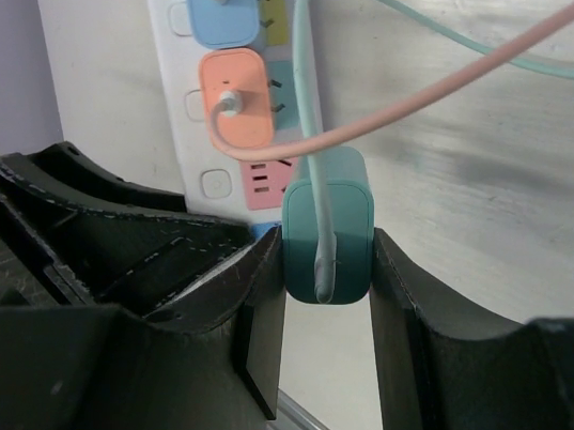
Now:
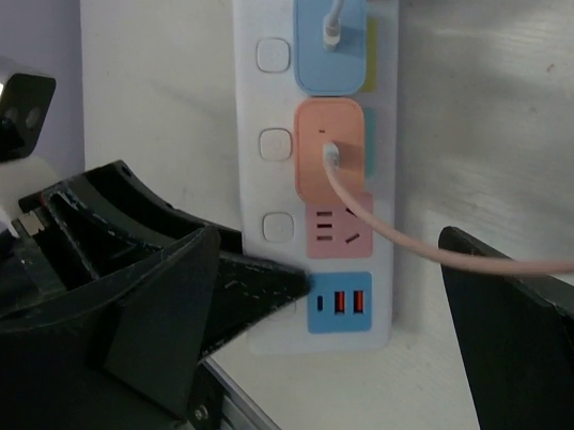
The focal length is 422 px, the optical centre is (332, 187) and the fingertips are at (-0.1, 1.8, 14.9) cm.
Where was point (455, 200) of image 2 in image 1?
[383, 138]
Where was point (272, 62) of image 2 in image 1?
[185, 26]
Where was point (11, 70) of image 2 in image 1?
out of view
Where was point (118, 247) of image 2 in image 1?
[61, 215]
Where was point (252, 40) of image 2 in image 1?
[164, 6]
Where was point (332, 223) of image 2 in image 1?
[267, 174]
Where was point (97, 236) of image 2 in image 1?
[39, 207]
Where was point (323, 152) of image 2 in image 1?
[220, 99]
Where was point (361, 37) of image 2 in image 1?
out of view
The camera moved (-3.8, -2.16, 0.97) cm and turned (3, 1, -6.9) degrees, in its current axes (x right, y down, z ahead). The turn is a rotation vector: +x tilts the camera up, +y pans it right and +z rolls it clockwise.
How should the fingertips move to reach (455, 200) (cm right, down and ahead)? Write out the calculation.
Same point in image 1: (383, 138)
Lens distortion: small
Without the rotation = (383, 138) rotated by (-3, -1, 6.9) degrees = (380, 166)
Disparity in x = 380 − 455 = -75 px
Pixels from centre = 380 − 332 = 48 px
Depth = (focal length × move right − pixels from centre × move ahead) / disparity = (422 × (-3.8) − 48 × 0.97) / (-75) = (-1603.6 − 46.56) / (-75) = -1650.16 / (-75) = 22.0 cm
Right of the camera = (x − centre x) × depth / focal length = (455 − 332) × 22.0 / 422 = 6.4 cm
Down from the camera = (y − centre y) × depth / focal length = (200 − 187) × 22.0 / 422 = 0.7 cm
Offset = (right, down, depth) − fingertips = (6.4, 0.7, 22.0) − (-0.1, 1.8, 14.9) = (6.5, -1.1, 7.1) cm
Between the fingers? no
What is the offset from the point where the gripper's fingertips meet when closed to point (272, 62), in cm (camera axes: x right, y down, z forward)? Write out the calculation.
Same point in image 1: (185, 26)
Lens distortion: small
Without the rotation = (185, 26) rotated by (-3, -1, 6.9) degrees = (199, 33)
Disparity in x = 199 − 272 = -73 px
Pixels from centre = 199 − 332 = -133 px
Depth = (focal length × move right − pixels from centre × move ahead) / disparity = (422 × (-3.8) − (-133) × 0.97) / (-73) = (-1603.6 − (-129.01)) / (-73) = -1474.59 / (-73) = 20.2 cm
Right of the camera = (x − centre x) × depth / focal length = (272 − 332) × 20.2 / 422 = -2.9 cm
Down from the camera = (y − centre y) × depth / focal length = (62 − 187) × 20.2 / 422 = -6.0 cm
Offset = (right, down, depth) − fingertips = (-2.9, -6.0, 20.2) − (-0.1, 1.8, 14.9) = (-2.8, -7.8, 5.3) cm
Between the fingers? no
